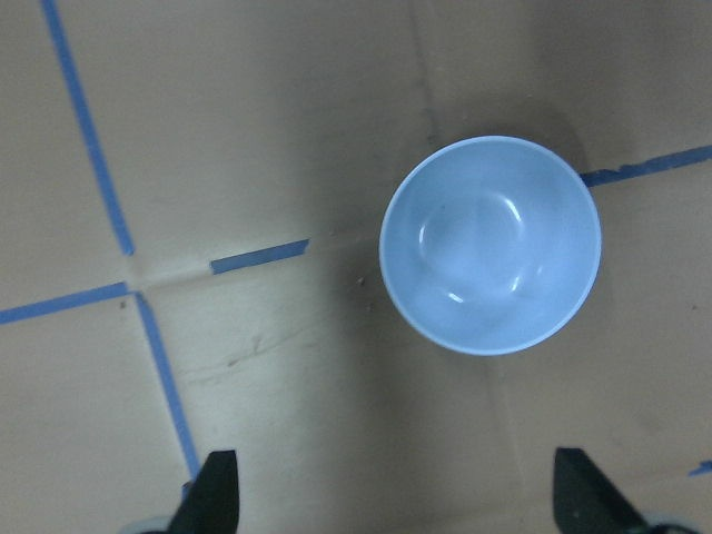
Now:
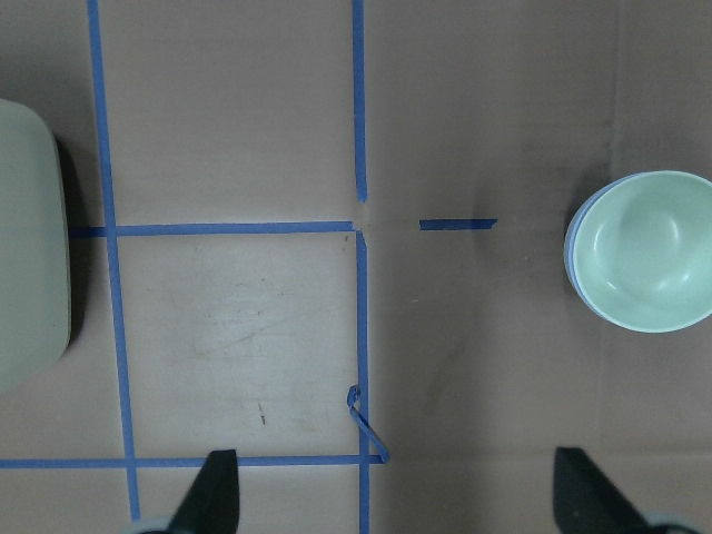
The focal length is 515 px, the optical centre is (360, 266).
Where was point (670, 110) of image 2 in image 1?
[499, 47]
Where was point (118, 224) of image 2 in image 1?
out of view
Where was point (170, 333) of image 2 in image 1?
out of view
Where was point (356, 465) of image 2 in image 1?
out of view
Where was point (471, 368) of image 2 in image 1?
[326, 433]
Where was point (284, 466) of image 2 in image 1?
out of view
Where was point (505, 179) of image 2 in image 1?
[305, 186]
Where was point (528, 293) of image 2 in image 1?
[375, 323]
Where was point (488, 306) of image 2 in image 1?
[328, 351]
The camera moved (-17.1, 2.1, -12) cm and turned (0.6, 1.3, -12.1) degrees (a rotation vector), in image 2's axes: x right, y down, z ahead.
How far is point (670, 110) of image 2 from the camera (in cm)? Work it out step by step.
Same point in image 1: (499, 47)
Lens distortion: small
With the camera's turn undone = (499, 47) rotated by (-0.6, -1.3, 12.1) degrees = (528, 87)
Shift in x = 528 - 670 = -142 px
Pixels from centre = 528 - 360 = 168 px
Depth = (focal length · move right - pixels from centre · move ahead) / shift = (515 · (-17.1) - 168 · (-12)) / (-142) = (-8806.5 - (-2016)) / (-142) = -6790.5 / (-142) = 47.8 cm
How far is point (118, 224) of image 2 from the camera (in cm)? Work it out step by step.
Same point in image 1: out of view, so can't triangulate
Estimated depth ≈ 49.1 cm
